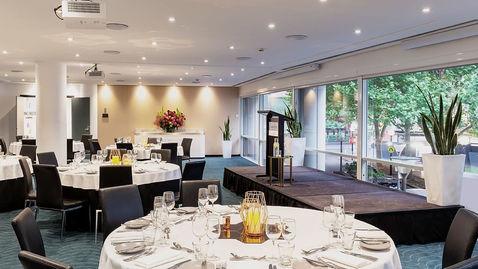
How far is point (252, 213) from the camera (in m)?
2.46
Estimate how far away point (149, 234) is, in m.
2.22
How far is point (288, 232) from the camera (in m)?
1.96
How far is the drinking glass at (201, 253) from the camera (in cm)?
196.9
